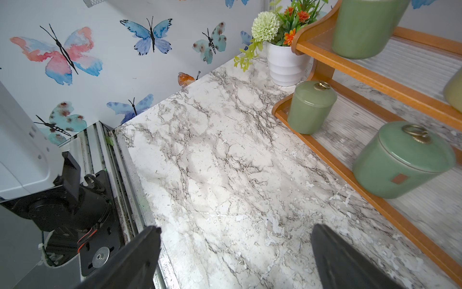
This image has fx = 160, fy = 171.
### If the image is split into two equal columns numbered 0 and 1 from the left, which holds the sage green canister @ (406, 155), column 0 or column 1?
column 1

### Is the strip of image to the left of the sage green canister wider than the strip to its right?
yes

